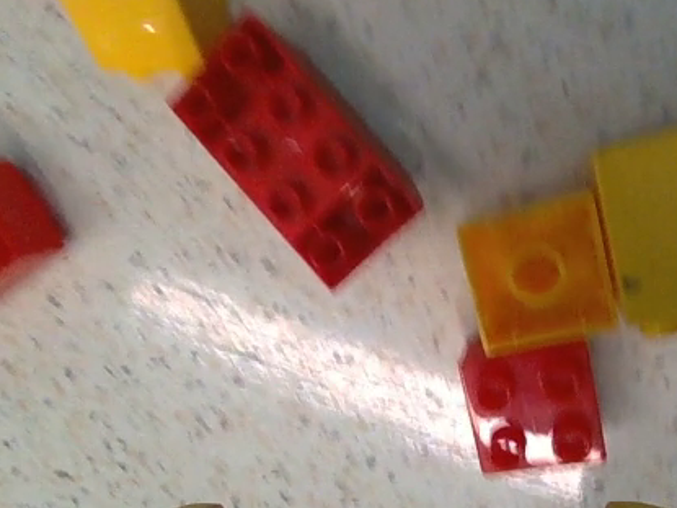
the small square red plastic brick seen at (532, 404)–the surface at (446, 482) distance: 44 mm
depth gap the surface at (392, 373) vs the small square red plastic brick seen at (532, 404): 28 mm
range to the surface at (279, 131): 158 mm
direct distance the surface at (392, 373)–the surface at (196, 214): 73 mm
